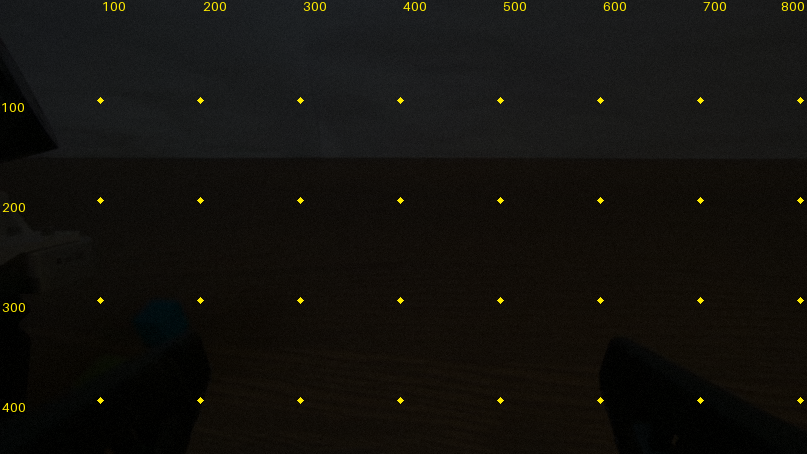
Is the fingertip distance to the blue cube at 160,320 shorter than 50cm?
yes
